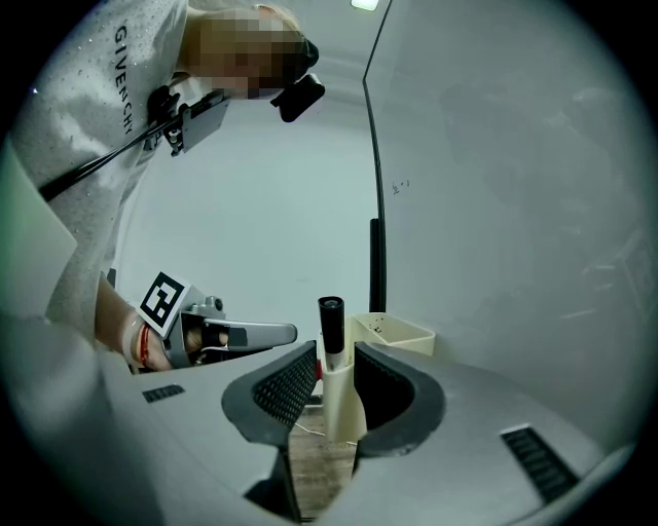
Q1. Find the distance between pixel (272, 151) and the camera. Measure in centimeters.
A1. 101 cm from the camera.

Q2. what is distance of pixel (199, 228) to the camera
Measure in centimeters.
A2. Depth: 87 cm.

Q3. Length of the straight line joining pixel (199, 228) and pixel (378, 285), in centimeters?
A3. Just about 118 cm.

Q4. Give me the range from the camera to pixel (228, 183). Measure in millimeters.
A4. The camera is 929 mm from pixel (228, 183).

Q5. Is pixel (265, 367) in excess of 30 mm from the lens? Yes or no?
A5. yes

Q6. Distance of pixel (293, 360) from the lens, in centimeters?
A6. Pixel (293, 360) sits about 8 cm away.

